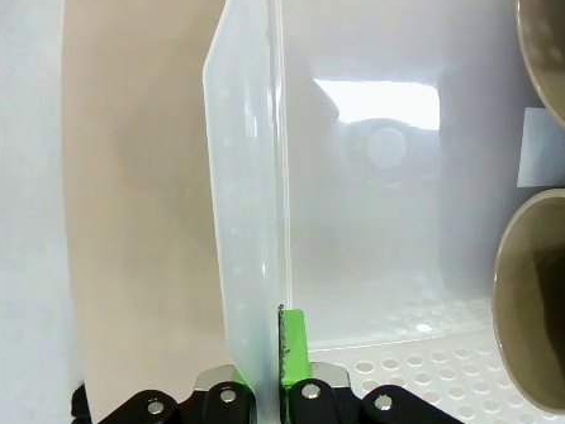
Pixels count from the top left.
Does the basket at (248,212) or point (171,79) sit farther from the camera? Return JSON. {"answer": "point (171,79)"}
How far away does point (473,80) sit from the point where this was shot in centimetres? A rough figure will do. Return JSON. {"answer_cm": 17}
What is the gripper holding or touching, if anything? The edge of a plastic bin
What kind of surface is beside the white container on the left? It is a plain tan or beige surface.
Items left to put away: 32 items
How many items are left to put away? 32 items
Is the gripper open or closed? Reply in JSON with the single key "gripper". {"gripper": "closed"}
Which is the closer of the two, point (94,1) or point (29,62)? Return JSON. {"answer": "point (94,1)"}
